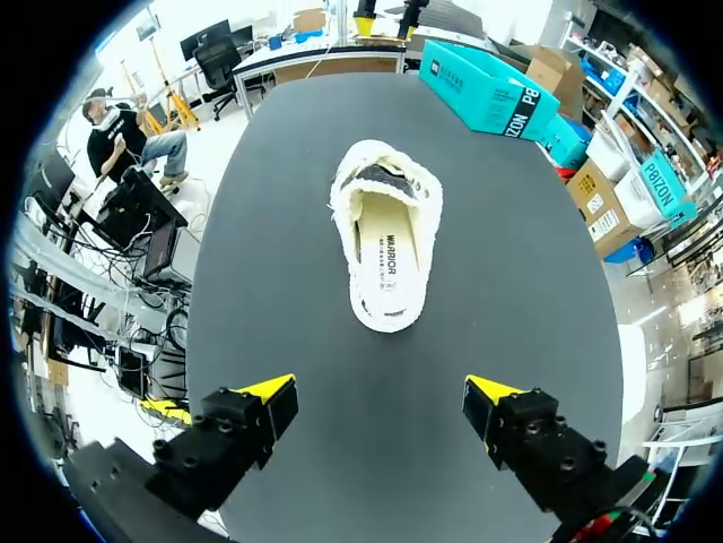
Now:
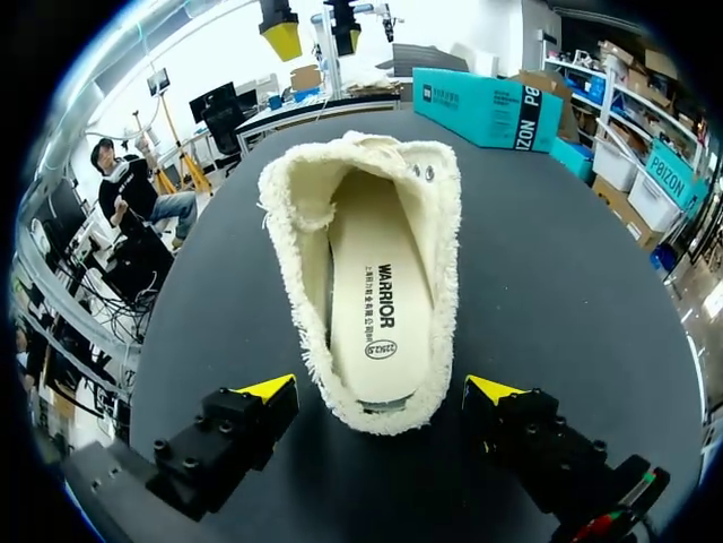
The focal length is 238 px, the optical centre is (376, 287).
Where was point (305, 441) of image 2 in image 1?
[341, 339]
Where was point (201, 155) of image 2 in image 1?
[188, 91]
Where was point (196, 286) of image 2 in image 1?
[241, 238]
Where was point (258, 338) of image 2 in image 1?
[305, 277]
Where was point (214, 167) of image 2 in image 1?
[201, 101]
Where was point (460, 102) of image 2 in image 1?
[463, 88]
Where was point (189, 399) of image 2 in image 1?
[251, 324]
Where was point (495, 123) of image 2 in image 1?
[490, 114]
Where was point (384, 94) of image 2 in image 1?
[390, 46]
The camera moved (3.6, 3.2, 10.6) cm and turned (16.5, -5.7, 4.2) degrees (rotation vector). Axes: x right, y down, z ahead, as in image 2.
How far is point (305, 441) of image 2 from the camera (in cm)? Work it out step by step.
In image 1: (341, 339)
Lens distortion: too large to triangulate
Estimated depth ≈ 11.9 cm
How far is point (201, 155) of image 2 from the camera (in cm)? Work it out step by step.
In image 1: (188, 91)
Lens distortion: too large to triangulate
Estimated depth ≈ 224.2 cm
